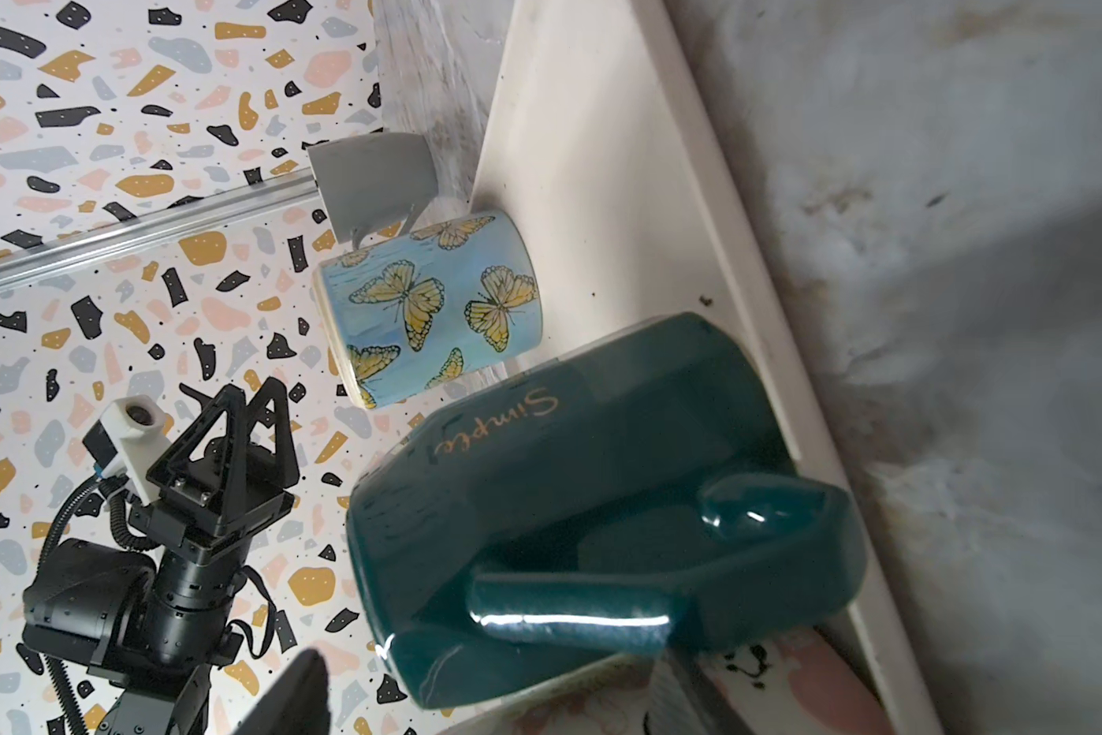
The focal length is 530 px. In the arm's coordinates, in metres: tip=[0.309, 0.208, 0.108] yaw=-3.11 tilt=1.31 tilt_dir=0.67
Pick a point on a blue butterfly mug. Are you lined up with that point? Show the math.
Blue butterfly mug: at (430, 308)
Spot straight below the gripper: (628, 616)
Offset right in the image ≈ -0.160 m
Offset up in the image ≈ -0.125 m (measured parallel to the ground, though from here the point appears above the landing spot)
Image right, in the arm's axes = (cos(yaw), sin(yaw)) = (cos(-3.11), sin(-3.11)) = (-1.000, -0.032)
Image up, in the arm's axes = (-sin(yaw), cos(yaw)) = (0.032, -1.000)
Move = offset right × image right + offset up × image up = -0.160 × (-1.000, -0.032) + (-0.125) × (0.032, -1.000) = (0.156, 0.130) m
New position = tip + move = (0.309, 0.208) + (0.156, 0.130) = (0.465, 0.338) m
Length of the move = √(0.156² + 0.130²) = 0.203 m
Lined up (within 0.02 m)? 0.203 ≥ 0.02, so no
